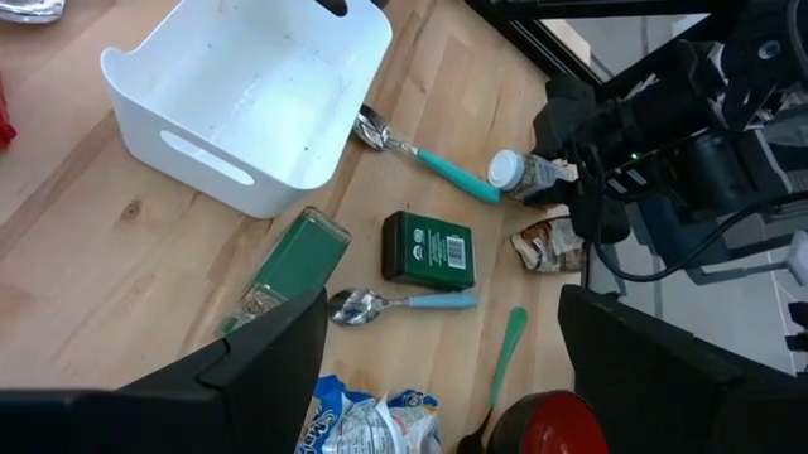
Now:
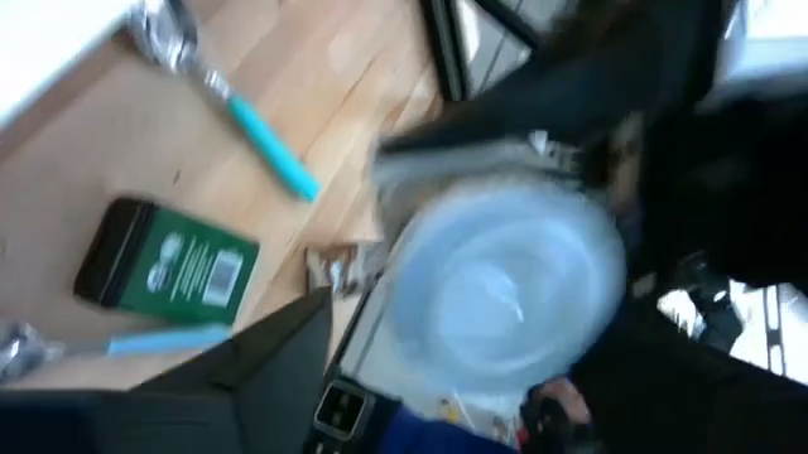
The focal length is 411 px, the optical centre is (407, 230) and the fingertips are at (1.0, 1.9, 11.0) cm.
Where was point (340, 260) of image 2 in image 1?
[540, 236]
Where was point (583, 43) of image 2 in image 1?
out of view
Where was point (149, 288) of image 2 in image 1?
[416, 258]
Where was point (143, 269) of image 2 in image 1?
[409, 248]
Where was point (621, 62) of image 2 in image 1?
out of view
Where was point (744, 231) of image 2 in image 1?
out of view
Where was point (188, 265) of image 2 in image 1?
[432, 245]
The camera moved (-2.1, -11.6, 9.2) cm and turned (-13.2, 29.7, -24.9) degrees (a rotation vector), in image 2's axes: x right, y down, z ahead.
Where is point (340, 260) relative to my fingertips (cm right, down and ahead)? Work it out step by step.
In image 1: (540, 236)
Lens distortion: small
Without the rotation = (540, 236) rotated by (13.2, -29.7, 24.9) degrees = (334, 151)
Parallax in y = 151 - 260 = -109 px
Pixels from centre = 151 - 230 = -79 px
Depth = (focal length · move down - pixels from centre · move ahead) / parallax = (411 · (-11.6) - (-79) · 9.2) / (-109) = (-4767.6 - (-726.8)) / (-109) = -4040.8 / (-109) = 37.1 cm
Right of the camera = (x - centre x) · depth / focal length = (340 - 407) · 37.1 / 411 = -6.0 cm
Down from the camera = (y - centre y) · depth / focal length = (260 - 230) · 37.1 / 411 = 2.7 cm
Offset = (right, down, depth) - fingertips = (-6.0, 2.7, 37.1) - (1.0, 1.9, 11.0) = (-7.0, 0.8, 26.1) cm
If I closed now, would that point be between the fingertips? no
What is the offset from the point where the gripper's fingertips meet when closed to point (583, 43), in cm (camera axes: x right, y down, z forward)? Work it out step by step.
In image 1: out of view, so can't triangulate
Estimated depth ≈ 10.7 cm
Right of the camera = (x - centre x) · depth / focal length = (583 - 407) · 10.7 / 411 = 4.6 cm
Down from the camera = (y - centre y) · depth / focal length = (43 - 230) · 10.7 / 411 = -4.9 cm
Offset = (right, down, depth) - fingertips = (4.6, -4.9, 10.7) - (1.0, 1.9, 11.0) = (3.6, -6.8, -0.3) cm
If I closed now, would that point be between the fingertips? no
